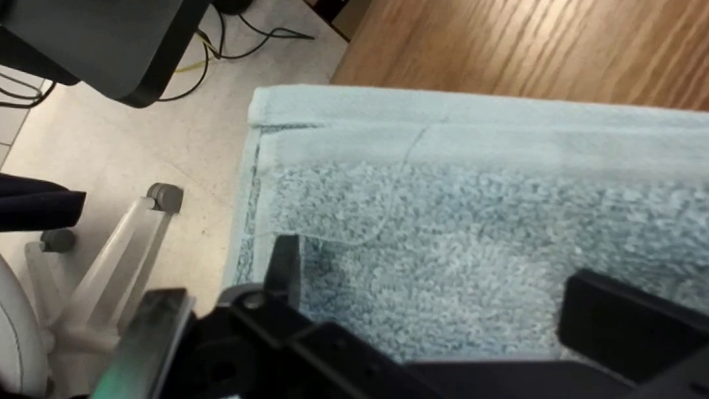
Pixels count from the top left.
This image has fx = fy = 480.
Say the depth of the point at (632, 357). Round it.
About 12 cm.
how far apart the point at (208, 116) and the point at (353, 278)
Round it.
My estimate is 100 cm.
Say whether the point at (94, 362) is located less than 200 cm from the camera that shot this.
Yes.
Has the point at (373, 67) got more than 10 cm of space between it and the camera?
Yes.
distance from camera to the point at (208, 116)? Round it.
The depth is 107 cm.
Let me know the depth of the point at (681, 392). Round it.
I'd estimate 8 cm.
